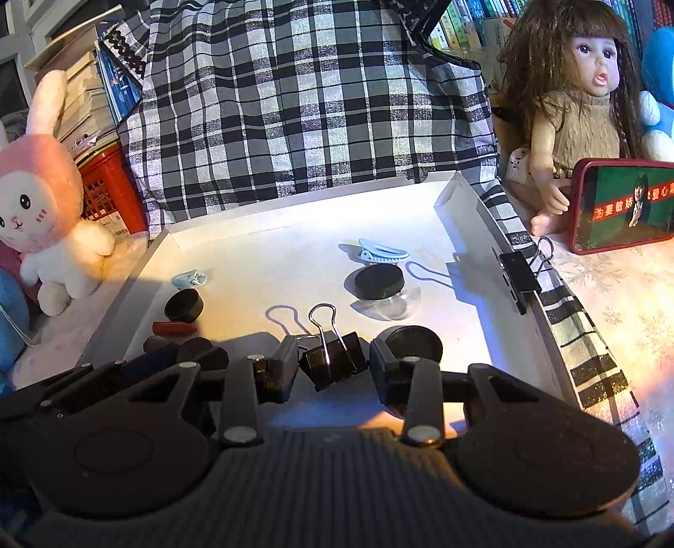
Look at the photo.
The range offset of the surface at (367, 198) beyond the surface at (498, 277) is 9.2 cm.
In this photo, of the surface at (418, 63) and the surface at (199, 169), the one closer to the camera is the surface at (418, 63).
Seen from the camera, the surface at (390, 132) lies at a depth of 28.0 cm.
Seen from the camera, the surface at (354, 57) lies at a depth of 25.3 cm.
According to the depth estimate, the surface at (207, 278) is 26.5 cm from the camera.
